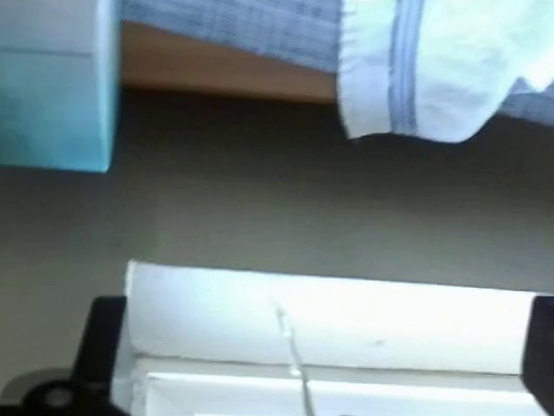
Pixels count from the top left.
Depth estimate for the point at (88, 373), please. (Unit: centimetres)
About 12.3 cm.

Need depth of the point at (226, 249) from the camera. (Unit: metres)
About 0.484 m.

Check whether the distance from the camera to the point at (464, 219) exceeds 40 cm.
Yep.

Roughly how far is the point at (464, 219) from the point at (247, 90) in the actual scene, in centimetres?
About 19.3 cm.

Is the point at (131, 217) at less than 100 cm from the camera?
Yep.

